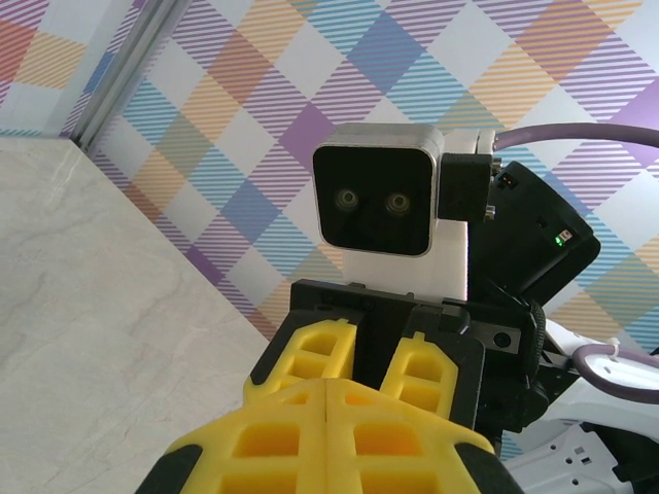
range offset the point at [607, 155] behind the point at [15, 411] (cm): 22
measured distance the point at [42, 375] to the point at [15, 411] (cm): 4
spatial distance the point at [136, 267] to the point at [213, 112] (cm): 31
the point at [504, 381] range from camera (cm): 15
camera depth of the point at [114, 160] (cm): 79
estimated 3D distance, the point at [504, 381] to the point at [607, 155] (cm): 59
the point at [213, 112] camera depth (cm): 72
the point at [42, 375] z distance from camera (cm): 41
